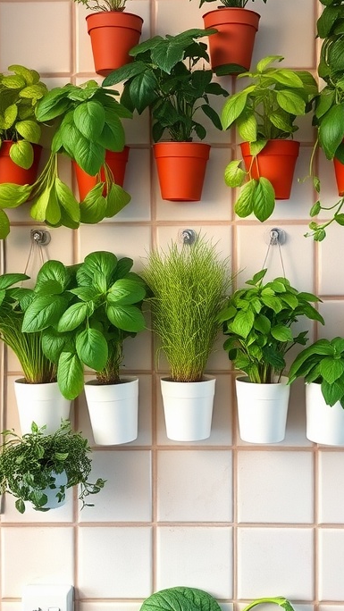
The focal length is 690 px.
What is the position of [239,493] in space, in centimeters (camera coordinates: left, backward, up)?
(-12, -123, -34)

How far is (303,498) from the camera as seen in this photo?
1219mm

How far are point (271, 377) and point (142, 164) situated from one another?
439 millimetres

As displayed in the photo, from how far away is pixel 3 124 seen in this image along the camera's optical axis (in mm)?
1157

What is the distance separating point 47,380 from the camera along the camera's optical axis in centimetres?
120

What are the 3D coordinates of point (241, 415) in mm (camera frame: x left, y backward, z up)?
(-117, -1147, -185)

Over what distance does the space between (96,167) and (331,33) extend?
443mm

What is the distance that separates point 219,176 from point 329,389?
43cm

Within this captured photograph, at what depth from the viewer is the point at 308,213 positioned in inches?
47.8

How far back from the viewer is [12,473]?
1.10 meters

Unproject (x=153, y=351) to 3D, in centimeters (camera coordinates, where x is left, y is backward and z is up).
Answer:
(3, -124, -8)

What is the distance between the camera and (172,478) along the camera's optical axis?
1.24 m

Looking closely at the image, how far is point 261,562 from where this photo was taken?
1.22m

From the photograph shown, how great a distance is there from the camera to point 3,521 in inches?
49.6

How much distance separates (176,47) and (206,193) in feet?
0.86

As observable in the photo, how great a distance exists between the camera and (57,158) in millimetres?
1242

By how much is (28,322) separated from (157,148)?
35 cm

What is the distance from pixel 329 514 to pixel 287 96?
72 cm
